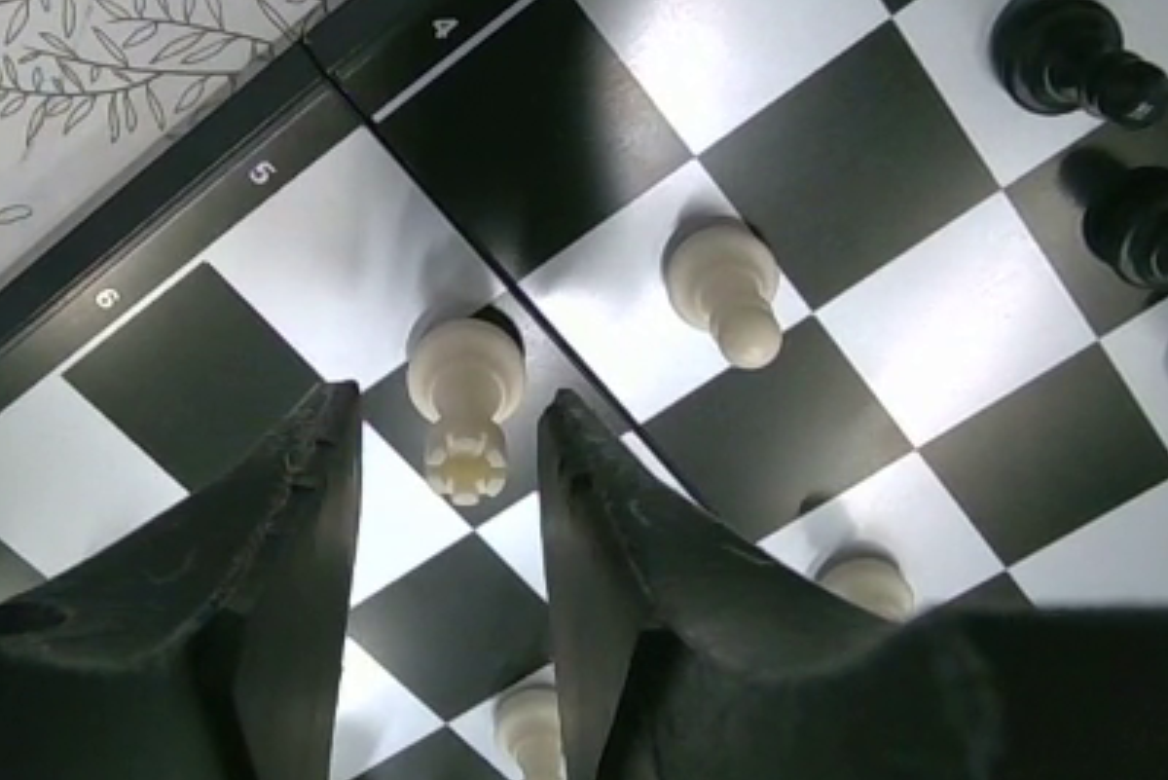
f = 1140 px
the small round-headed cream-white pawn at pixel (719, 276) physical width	15 millimeters.
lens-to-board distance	152 millimeters.
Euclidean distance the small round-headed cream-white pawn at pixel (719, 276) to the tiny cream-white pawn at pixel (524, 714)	92 millimeters.
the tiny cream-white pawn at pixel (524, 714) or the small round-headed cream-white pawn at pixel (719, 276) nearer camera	The small round-headed cream-white pawn.
